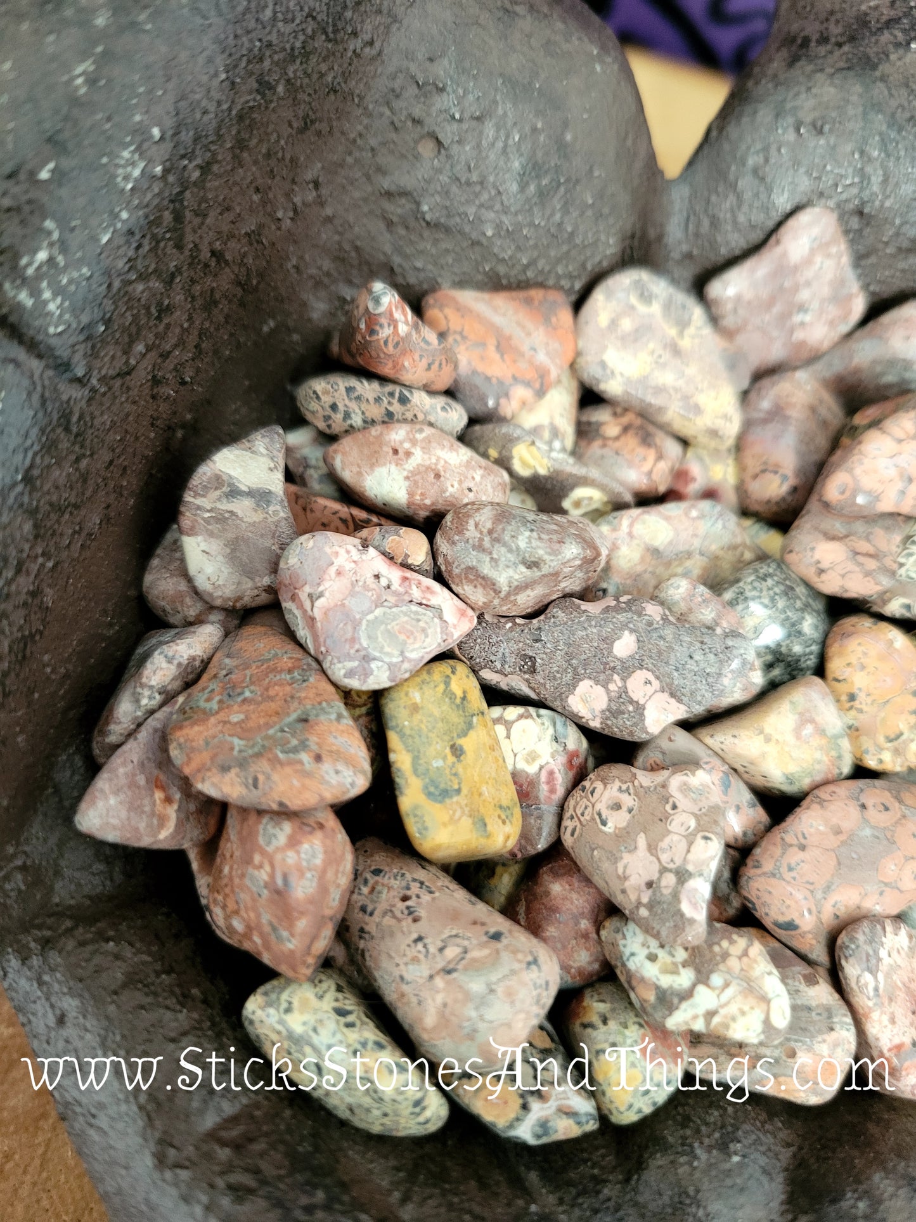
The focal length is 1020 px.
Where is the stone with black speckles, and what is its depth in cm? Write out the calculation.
Location: (342, 1041)
Opposite edges: (262, 987), (435, 1129)
Span in pixels = sqrt((435 - 262)^2 + (1129 - 987)^2) = 224 px
Real span ≈ 2.4 cm
Distance = focal length * real span / span in pixels = 1020 * 2.4 / 224 = 10.9 cm
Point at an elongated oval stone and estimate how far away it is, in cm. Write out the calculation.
Location: (446, 957)
Opposite edges: (358, 871), (527, 1035)
Span in pixels = sqrt((527 - 358)^2 + (1035 - 871)^2) = 235 px
Real span ≈ 2.5 cm
Distance = focal length * real span / span in pixels = 1020 * 2.5 / 235 = 10.9 cm
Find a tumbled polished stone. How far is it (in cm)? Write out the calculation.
Location: (610, 663)
Opposite edges: (456, 650), (749, 669)
Span in pixels = sqrt((749 - 456)^2 + (669 - 650)^2) = 294 px
Real span ≈ 3.6 cm
Distance = focal length * real span / span in pixels = 1020 * 3.6 / 294 = 12.5 cm
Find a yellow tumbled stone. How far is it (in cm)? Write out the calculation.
Location: (449, 767)
Opposite edges: (421, 666), (473, 859)
Span in pixels = sqrt((473 - 421)^2 + (859 - 666)^2) = 200 px
Real span ≈ 2.3 cm
Distance = focal length * real span / span in pixels = 1020 * 2.3 / 200 = 11.7 cm
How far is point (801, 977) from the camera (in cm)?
12.0
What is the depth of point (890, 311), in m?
0.156
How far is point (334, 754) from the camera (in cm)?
10.6
